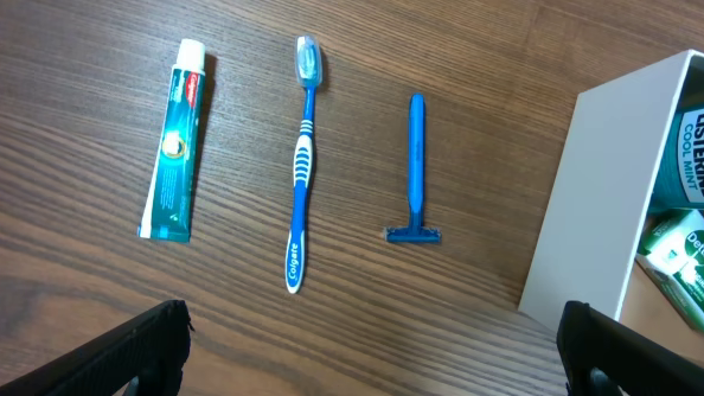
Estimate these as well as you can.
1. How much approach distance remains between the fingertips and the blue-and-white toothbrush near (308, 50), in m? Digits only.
0.222
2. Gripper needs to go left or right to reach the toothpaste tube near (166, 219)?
left
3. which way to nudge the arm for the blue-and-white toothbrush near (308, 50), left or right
left
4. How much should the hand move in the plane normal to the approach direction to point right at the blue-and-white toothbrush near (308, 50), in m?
left 0.049 / up 0.036
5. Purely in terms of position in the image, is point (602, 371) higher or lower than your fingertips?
Lower
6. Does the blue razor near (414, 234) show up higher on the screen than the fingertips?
Yes
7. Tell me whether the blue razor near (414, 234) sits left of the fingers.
No
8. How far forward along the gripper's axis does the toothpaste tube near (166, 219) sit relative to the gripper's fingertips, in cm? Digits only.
16.4
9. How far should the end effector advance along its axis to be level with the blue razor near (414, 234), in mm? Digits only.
175
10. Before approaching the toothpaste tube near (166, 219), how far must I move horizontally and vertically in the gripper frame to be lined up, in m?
left 0.150 / down 0.072
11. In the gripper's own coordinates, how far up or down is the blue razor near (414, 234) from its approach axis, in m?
down 0.091
